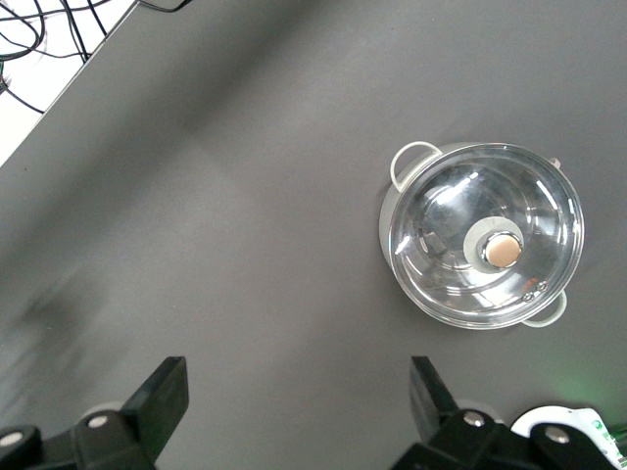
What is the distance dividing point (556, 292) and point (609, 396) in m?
0.342

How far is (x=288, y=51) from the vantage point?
0.575 meters

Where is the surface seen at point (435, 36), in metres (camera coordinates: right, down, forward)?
(0.176, -0.296, 0.556)

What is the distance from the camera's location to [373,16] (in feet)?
1.829

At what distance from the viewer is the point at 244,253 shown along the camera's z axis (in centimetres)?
63.8

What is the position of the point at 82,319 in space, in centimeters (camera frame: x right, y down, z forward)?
(-42.5, 15.1, 68.4)

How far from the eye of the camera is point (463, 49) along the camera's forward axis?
557mm

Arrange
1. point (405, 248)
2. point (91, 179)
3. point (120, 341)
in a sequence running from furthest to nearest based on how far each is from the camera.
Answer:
point (120, 341) → point (91, 179) → point (405, 248)

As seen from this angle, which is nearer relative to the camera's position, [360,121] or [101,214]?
[360,121]

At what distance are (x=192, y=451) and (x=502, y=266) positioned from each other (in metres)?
0.658

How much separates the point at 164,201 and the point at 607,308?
29.67 inches

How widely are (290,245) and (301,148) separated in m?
0.158

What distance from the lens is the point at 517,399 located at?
0.656 meters

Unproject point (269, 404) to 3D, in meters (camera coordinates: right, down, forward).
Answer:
(-0.085, 0.308, 0.690)

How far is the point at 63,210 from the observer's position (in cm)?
64.6

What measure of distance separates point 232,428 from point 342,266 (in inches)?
14.76

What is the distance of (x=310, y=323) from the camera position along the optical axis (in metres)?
0.655

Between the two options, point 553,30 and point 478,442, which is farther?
point 553,30

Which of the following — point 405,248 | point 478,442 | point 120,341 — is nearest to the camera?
point 478,442

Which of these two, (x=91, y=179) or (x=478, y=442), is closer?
(x=478, y=442)

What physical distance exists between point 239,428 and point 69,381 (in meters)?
0.336

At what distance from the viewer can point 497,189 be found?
1.803 ft

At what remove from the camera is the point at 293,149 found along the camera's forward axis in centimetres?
60.1
